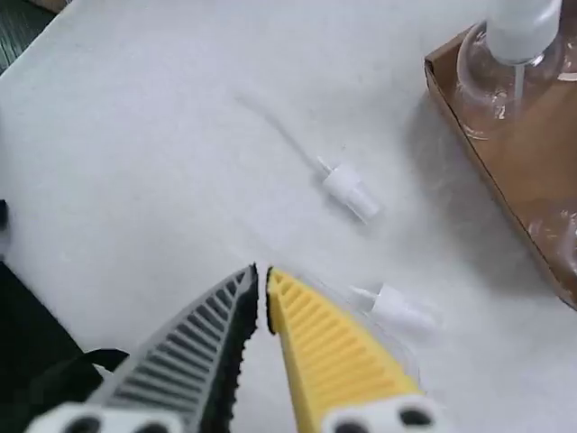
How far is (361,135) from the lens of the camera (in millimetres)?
284

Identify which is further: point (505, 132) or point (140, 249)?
point (140, 249)

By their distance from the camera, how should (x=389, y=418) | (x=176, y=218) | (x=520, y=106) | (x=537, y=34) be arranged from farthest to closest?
(x=176, y=218)
(x=520, y=106)
(x=537, y=34)
(x=389, y=418)

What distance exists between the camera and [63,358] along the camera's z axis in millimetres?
369

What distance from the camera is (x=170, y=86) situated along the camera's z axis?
0.35 m

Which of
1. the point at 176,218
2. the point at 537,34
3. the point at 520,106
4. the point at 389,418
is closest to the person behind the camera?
the point at 389,418

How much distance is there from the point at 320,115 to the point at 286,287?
0.642 ft

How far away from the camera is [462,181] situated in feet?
0.85

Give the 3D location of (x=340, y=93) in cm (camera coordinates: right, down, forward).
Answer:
(3.6, -8.9, 29.2)

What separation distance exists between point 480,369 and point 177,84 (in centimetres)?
31.0

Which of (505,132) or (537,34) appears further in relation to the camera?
(505,132)

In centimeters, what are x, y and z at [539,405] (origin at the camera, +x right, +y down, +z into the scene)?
(14.7, 11.0, 23.9)

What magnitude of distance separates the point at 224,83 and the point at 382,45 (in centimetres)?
12.5

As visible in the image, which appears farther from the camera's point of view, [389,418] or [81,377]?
[81,377]

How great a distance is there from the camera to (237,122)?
322mm

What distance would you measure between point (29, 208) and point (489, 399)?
1.422 ft

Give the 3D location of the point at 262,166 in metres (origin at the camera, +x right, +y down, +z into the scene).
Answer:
(-0.021, -0.039, 0.312)

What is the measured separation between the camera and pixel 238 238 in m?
0.32

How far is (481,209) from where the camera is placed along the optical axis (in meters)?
0.25

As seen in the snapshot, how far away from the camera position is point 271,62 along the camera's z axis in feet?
1.03

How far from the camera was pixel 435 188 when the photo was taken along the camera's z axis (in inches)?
10.43

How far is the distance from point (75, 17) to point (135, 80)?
10.4cm

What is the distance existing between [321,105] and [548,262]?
0.580 feet
